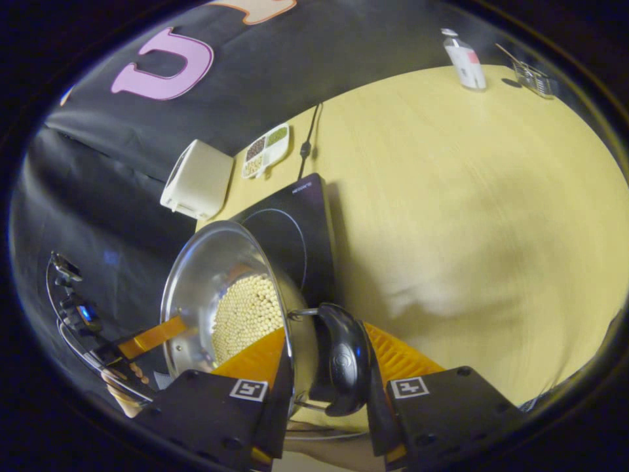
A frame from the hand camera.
By my estimate, point x=200, y=312 is 26.4 centimetres from the camera.
Between point x=284, y=263 and point x=220, y=193, the lens is nearest to point x=284, y=263.
The camera is separated from point x=405, y=349 by 9.7 centimetres.
Straight-line distance, point x=185, y=317 to point x=302, y=314: 24.1 centimetres.
